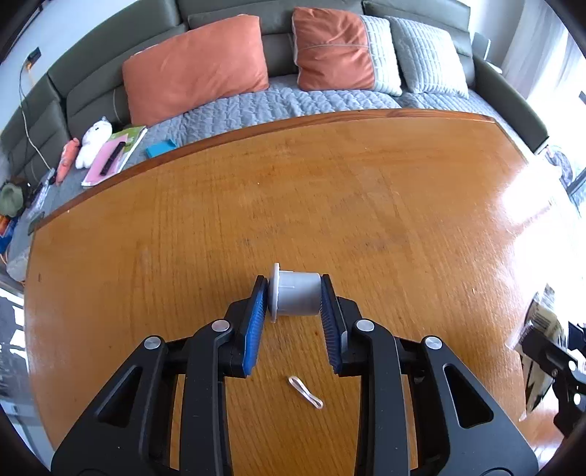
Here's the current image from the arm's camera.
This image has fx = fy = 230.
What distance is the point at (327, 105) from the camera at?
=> 23.0 inches
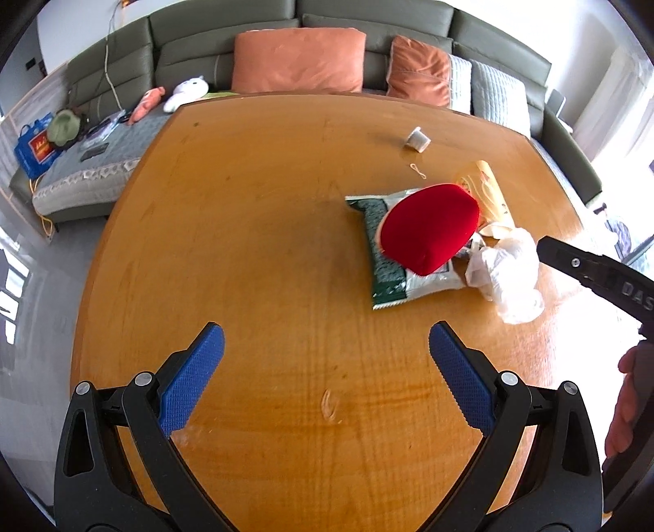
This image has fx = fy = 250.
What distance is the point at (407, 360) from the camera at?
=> 6.8 inches
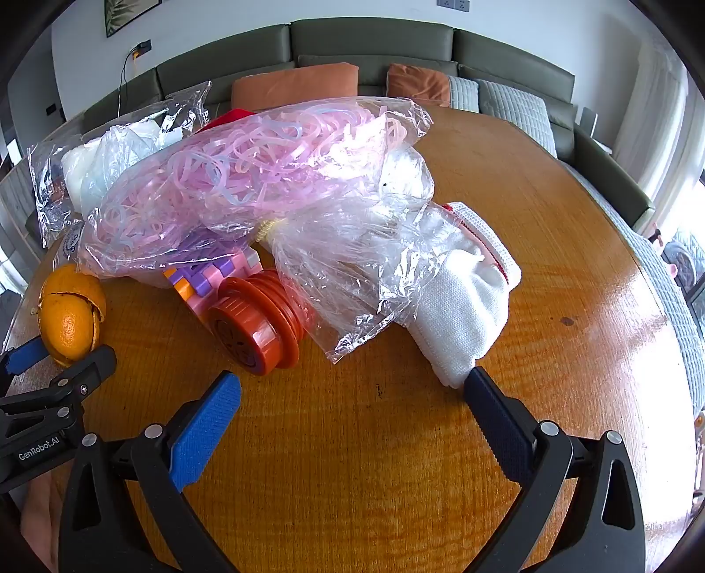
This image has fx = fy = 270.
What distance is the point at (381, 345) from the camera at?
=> 4.8 inches
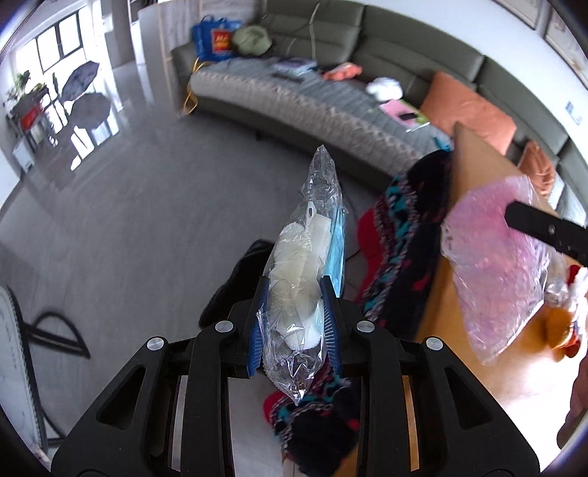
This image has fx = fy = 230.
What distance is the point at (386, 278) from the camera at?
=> 20.0 inches
